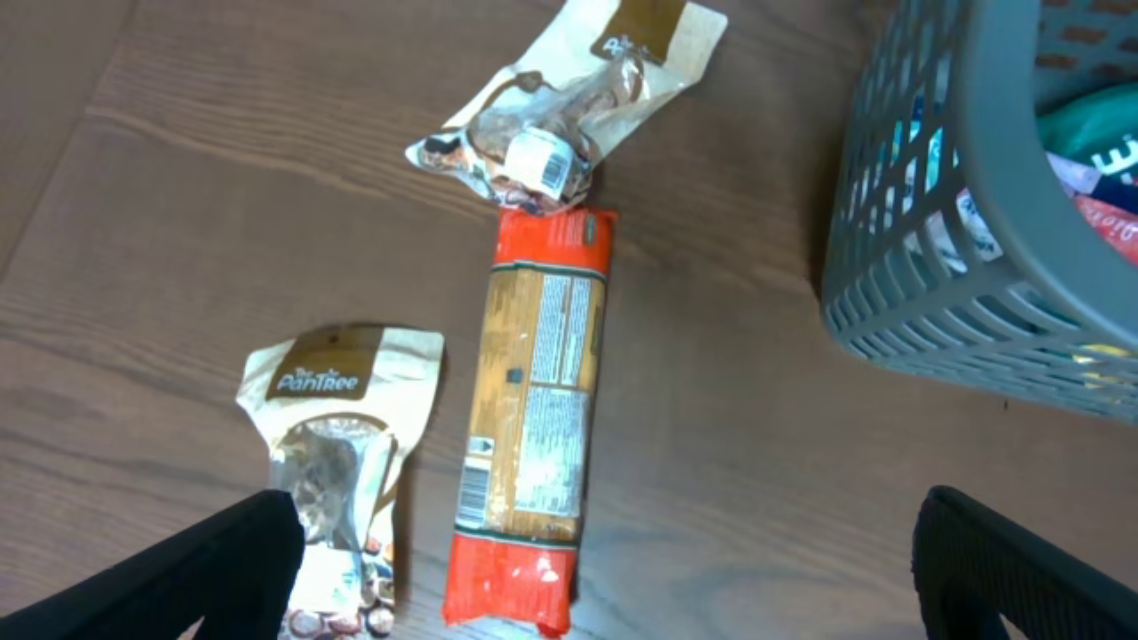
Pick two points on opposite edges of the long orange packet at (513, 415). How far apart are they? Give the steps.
True size ≈ 7.9 cm
Opposite edges: (472, 411), (587, 424)
Size in the image = √((587 − 472)² + (424 − 411)²) = 116 px
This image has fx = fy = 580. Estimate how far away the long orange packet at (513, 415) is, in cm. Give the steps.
Distance = focal length × true size / size in the image = 580 × 7.9 / 116 = 39.5 cm
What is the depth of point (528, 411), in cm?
38.3
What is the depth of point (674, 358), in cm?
42.0
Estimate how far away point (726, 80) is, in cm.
46.3
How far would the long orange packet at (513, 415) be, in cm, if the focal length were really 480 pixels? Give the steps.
Distance = focal length × true size / size in the image = 480 × 7.9 / 116 = 32.7 cm
